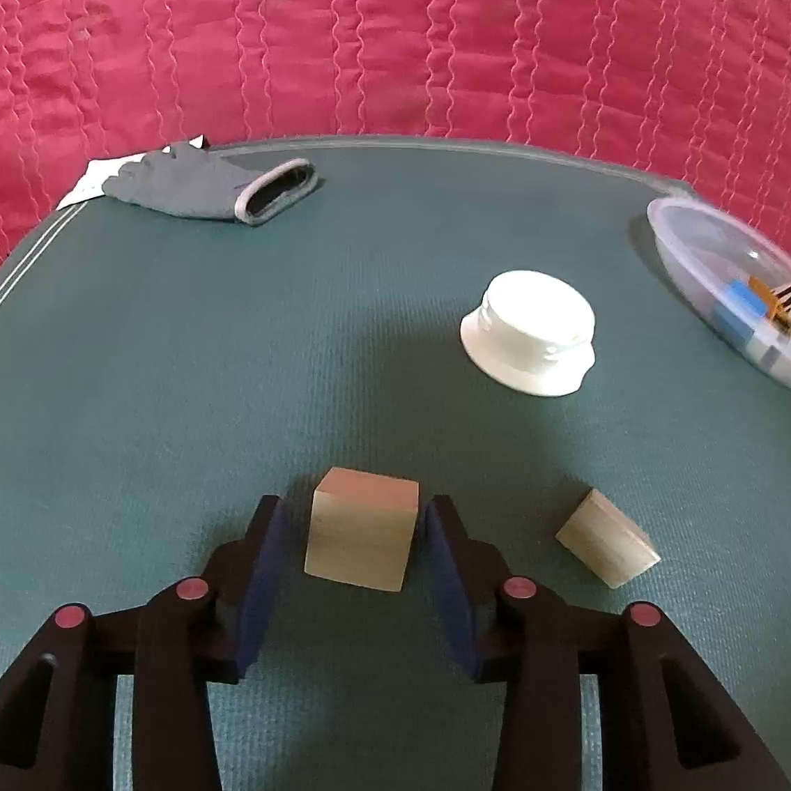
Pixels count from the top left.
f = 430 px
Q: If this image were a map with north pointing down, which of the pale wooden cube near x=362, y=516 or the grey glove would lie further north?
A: the pale wooden cube
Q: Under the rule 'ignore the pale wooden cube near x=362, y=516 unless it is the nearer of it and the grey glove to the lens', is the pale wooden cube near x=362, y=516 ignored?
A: no
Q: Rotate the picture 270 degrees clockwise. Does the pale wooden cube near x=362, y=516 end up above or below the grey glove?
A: above
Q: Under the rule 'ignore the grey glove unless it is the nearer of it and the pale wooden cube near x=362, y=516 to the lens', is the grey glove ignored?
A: yes
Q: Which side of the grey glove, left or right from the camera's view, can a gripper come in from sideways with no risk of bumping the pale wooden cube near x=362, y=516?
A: left
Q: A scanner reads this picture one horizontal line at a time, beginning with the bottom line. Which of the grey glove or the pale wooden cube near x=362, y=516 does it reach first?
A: the pale wooden cube
